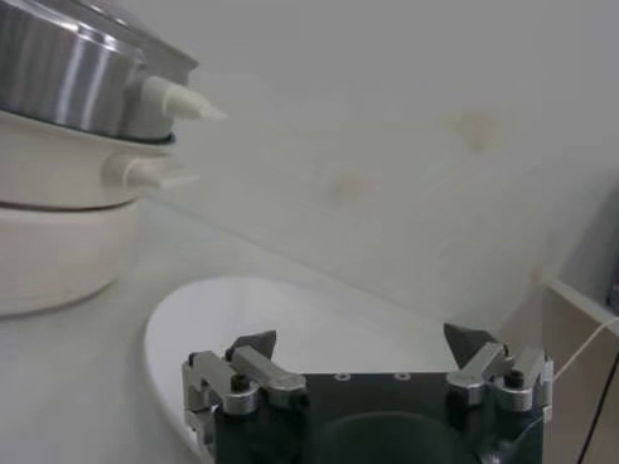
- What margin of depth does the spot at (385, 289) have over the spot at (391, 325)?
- Just about 10.2 centimetres.
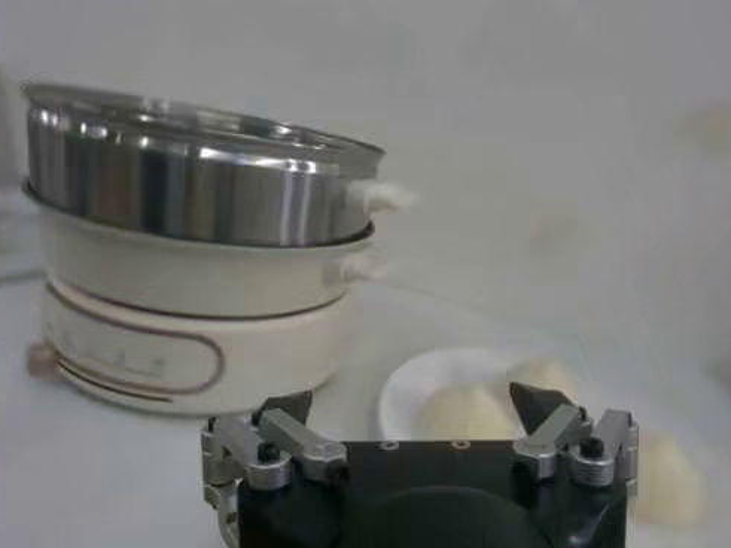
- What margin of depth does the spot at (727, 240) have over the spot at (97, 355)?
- Just about 26.4 centimetres.
